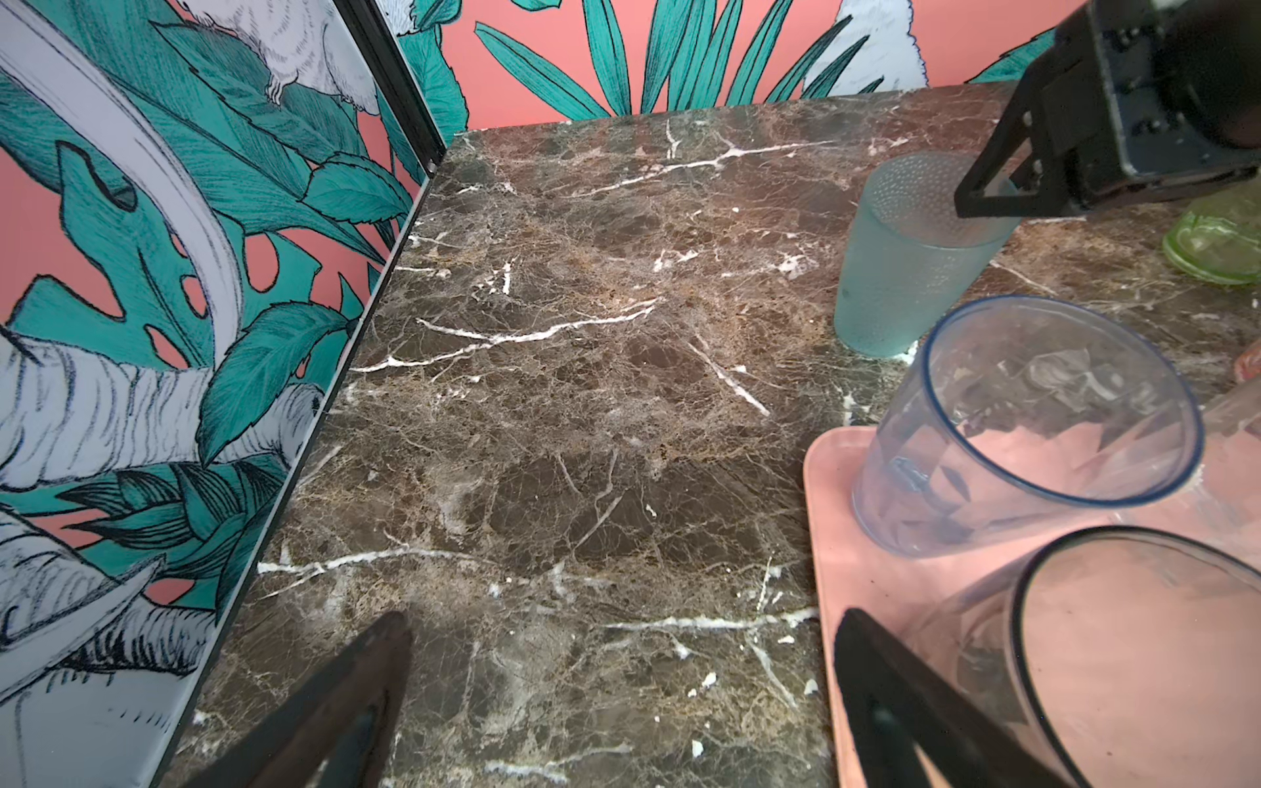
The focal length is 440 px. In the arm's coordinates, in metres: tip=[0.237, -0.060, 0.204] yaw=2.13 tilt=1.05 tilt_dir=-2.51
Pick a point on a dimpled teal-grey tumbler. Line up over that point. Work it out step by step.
Dimpled teal-grey tumbler: pixel (907, 273)
Where the gripper would land: (653, 669)
Gap right in the image: about 0.161 m
Gap up in the image: about 0.179 m
Image right, in the arm's axes = (cos(yaw), sin(yaw)) = (cos(2.13), sin(2.13)) = (-0.531, 0.848)
Image up, in the arm's axes = (-sin(yaw), cos(yaw)) = (-0.848, -0.531)
Move = gap right * image right + gap up * image up = 0.161 * (-0.531, 0.848) + 0.179 * (-0.848, -0.531) = (-0.237, 0.041) m
Goal = tip + move = (0.237, -0.060) + (-0.237, 0.041) = (0.000, -0.019) m
Length of the move = sqrt((-0.237)^2 + 0.041^2) = 0.241 m
Already lined up (within 0.02 m)? 0.241 >= 0.02, so no
